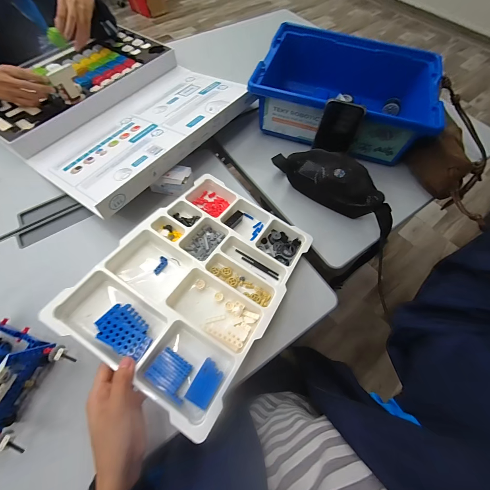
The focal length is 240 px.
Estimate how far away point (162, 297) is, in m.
0.397
